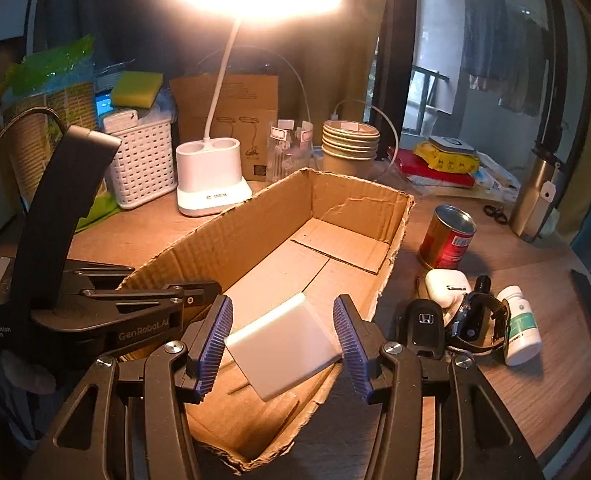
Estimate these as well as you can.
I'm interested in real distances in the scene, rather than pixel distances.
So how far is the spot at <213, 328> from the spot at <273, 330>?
About 24 mm.
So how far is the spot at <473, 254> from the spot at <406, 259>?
About 118 mm.
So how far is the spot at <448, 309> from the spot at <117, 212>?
About 431 mm.
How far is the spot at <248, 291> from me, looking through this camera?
About 218 mm.
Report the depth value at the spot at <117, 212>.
About 295 mm.
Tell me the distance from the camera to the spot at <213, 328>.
About 90 mm.
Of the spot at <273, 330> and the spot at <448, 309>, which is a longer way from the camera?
The spot at <448, 309>.
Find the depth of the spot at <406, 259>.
About 271 mm.
